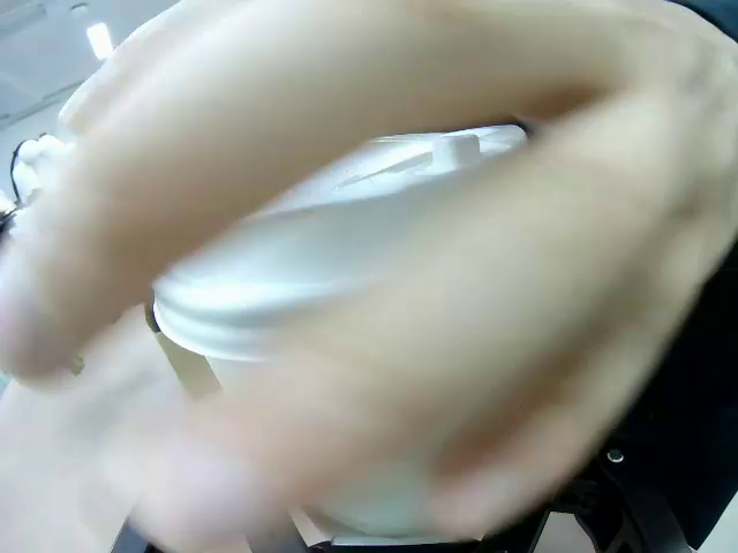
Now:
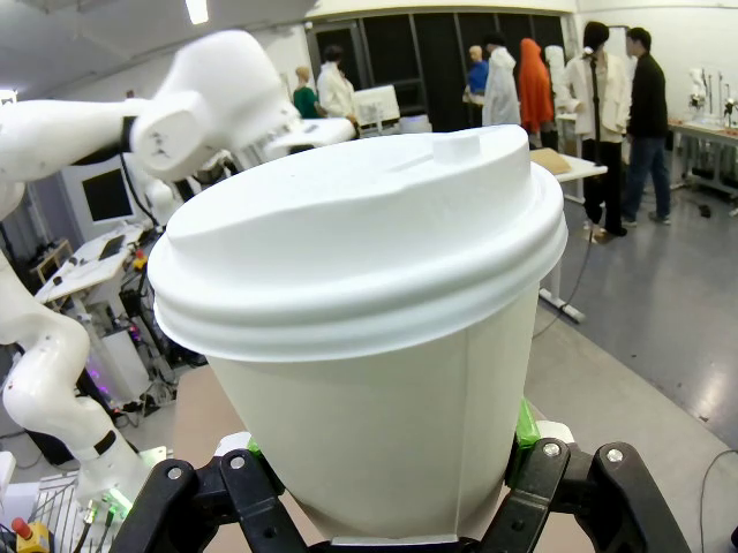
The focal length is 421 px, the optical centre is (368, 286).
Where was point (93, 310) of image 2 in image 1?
out of view
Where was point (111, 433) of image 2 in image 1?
out of view
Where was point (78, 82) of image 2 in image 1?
out of view
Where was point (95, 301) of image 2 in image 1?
out of view
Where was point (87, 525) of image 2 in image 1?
out of view
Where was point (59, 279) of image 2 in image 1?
out of view
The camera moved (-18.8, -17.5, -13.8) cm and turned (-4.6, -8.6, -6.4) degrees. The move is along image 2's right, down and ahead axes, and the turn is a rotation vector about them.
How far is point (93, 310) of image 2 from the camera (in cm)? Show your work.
In image 1: out of view, so can't triangulate
Depth by eye ≈ 199.4 cm
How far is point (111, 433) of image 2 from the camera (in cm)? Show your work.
In image 1: out of view, so can't triangulate
Depth by eye ≈ 65.3 cm
